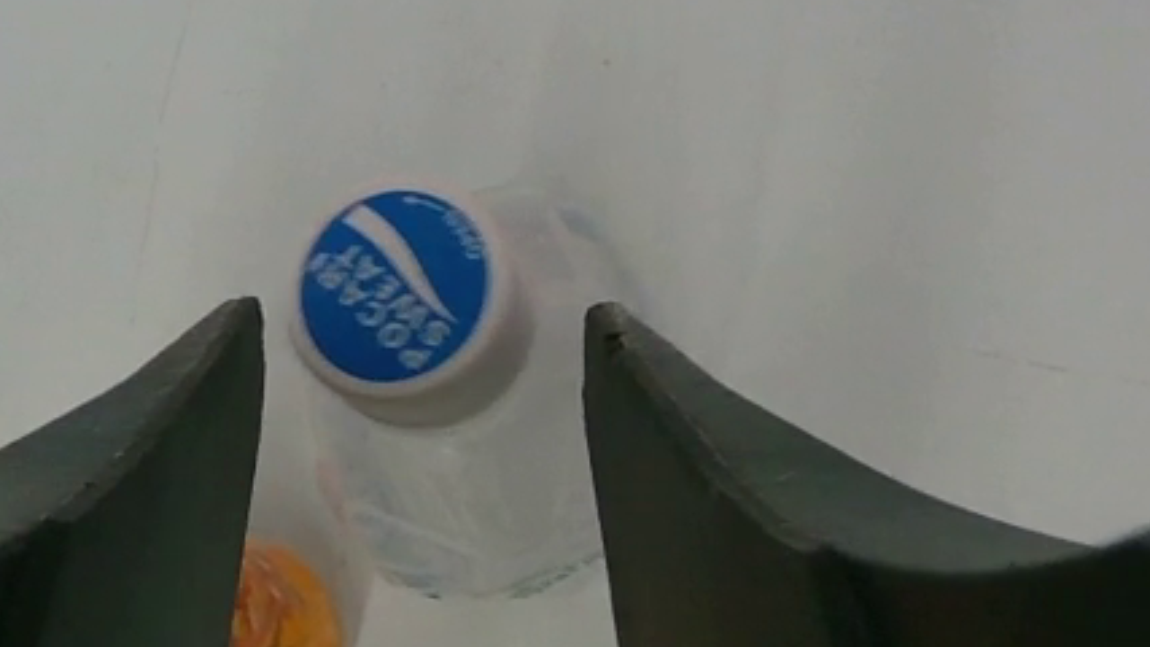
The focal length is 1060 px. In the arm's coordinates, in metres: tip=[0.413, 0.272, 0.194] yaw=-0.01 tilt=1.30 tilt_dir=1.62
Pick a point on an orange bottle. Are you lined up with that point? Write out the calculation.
Orange bottle: at (289, 645)
Going straight down, the gripper lands at: (421, 325)
Gap right in the picture ≈ -0.065 m
Gap up in the picture ≈ -0.041 m
Picture right, in the arm's axes = (cos(yaw), sin(yaw)) = (cos(-0.01), sin(-0.01)) = (1.000, -0.010)
Picture up, in the arm's axes = (-sin(yaw), cos(yaw)) = (0.010, 1.000)
Move = gap right * picture right + gap up * picture up = -0.065 * (1.000, -0.010) + (-0.041) * (0.010, 1.000) = (-0.065, -0.040) m
Target = tip + move = (0.413, 0.272) + (-0.065, -0.040) = (0.348, 0.232) m
Length of the move = sqrt((-0.065)^2 + (-0.040)^2) = 0.076 m
Lined up (within 0.02 m)? 0.076 >= 0.02, so no
